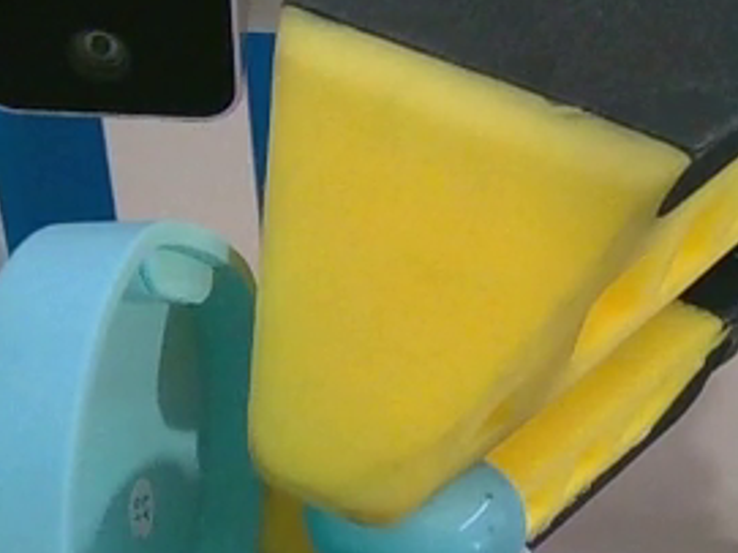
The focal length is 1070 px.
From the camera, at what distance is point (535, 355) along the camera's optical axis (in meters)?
0.084

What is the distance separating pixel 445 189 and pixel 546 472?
40mm

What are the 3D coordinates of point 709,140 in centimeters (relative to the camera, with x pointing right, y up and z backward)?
(2.6, 1.0, -8.3)

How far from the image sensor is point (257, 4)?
17.0 cm

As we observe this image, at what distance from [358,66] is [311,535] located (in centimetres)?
3.9

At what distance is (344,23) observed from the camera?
0.089 metres

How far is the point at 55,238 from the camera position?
0.071 m

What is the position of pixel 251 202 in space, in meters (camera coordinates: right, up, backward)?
(-0.077, 0.047, -0.733)

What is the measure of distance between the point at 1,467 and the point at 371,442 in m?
0.034

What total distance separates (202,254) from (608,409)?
0.172 ft

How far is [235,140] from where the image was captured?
0.726m

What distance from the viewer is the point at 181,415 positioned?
9.1 centimetres

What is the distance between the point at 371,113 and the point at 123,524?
0.121ft

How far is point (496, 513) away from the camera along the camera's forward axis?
0.089m

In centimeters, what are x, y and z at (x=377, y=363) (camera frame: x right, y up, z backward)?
(0.1, -0.7, -8.5)

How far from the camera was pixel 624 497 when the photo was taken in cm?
68.6

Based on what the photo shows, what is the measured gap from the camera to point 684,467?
0.667 m
